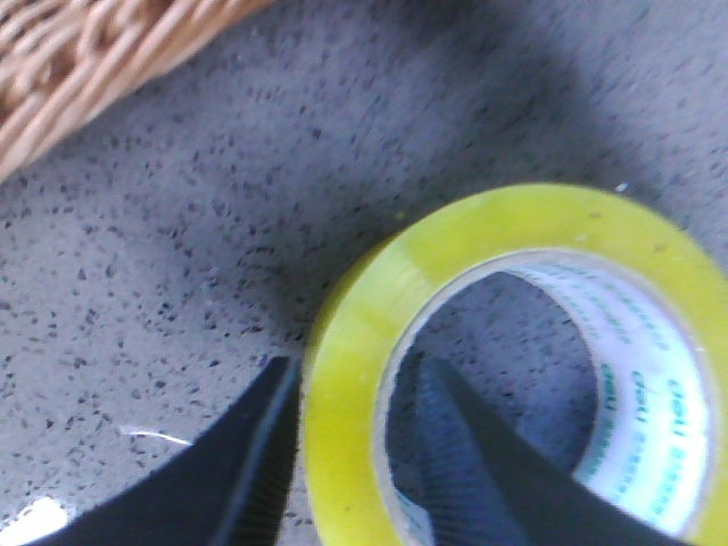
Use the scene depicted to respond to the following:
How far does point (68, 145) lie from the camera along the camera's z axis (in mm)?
150

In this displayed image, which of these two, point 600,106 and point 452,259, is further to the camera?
point 600,106

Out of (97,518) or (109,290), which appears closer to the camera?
(97,518)

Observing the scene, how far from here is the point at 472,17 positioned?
0.169 m

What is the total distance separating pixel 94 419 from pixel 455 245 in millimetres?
110

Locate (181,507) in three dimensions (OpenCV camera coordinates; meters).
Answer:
(-0.020, 0.028, 0.063)

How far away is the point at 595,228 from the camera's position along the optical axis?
0.392 feet

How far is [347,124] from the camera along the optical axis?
16.3 cm

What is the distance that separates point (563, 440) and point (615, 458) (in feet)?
0.062

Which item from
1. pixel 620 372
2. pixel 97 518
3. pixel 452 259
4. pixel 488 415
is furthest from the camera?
pixel 620 372

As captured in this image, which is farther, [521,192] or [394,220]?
[394,220]

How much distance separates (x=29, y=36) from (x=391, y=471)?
14.2 centimetres

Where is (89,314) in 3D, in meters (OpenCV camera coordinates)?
(-0.074, 0.015, 0.154)

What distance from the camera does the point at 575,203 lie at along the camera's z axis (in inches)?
4.66

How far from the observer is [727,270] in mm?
173

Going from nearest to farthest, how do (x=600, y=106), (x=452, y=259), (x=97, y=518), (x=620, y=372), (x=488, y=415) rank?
(x=97, y=518)
(x=488, y=415)
(x=452, y=259)
(x=620, y=372)
(x=600, y=106)

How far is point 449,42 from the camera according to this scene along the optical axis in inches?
6.62

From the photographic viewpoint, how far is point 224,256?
0.519ft

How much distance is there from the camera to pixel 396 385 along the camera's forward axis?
15.9cm

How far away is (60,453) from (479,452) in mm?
126

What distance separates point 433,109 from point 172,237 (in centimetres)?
8.4

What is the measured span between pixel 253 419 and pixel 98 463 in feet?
0.307

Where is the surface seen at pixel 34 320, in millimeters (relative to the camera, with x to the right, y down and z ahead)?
(-88, 16, 152)
